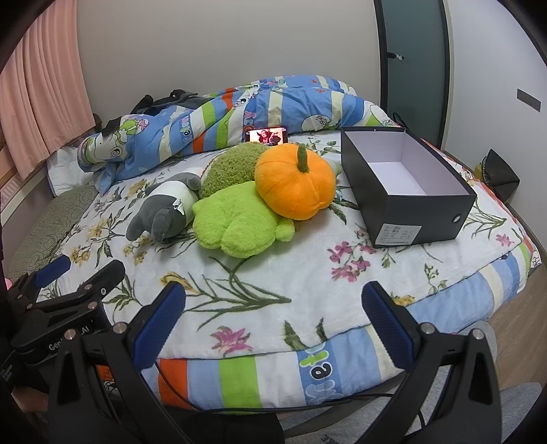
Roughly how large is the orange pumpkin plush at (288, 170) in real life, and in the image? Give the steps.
Actual size ≈ 13.7 cm
Endpoints: (272, 146), (316, 212)
Size in the image = √((316 - 272)² + (212 - 146)²) = 79 px
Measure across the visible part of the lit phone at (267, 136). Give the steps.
Actual size ≈ 16.1 cm
Endpoints: (244, 139), (287, 135)
Size in the image = √((287 - 244)² + (139 - 135)²) = 43 px
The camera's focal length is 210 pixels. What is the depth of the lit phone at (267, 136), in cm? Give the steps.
Depth = focal length × actual size / size in the image = 210 × 16.1 / 43 = 78.6 cm
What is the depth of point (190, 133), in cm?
72.8
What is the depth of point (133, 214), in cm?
53.8
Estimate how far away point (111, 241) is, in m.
0.455
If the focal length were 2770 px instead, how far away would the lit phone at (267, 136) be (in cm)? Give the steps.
Depth = focal length × actual size / size in the image = 2770 × 16.1 / 43 = 1037.1 cm
